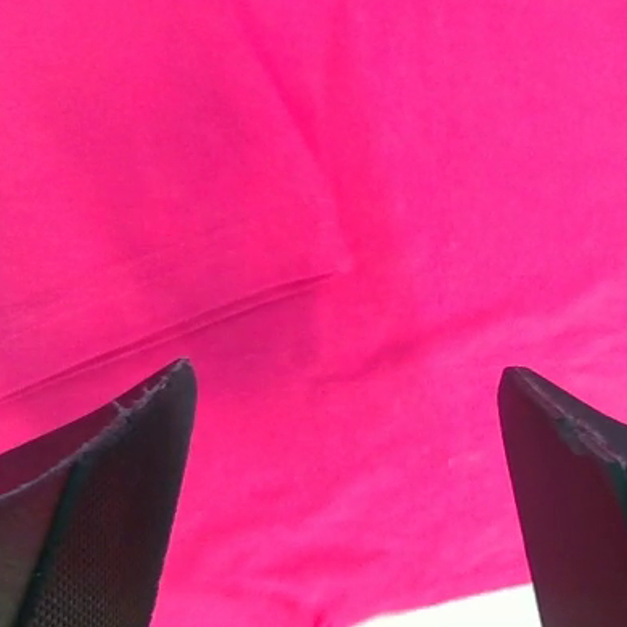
> Along the approach direction, how far must the gripper still advance to reach the red cloth near 592,135?
(A) 0.11 m (B) 0.16 m
A
> Left/right offset of the red cloth near 592,135 with respect to the end effector?
(A) 0.09 m to the right (B) 0.09 m to the left
A
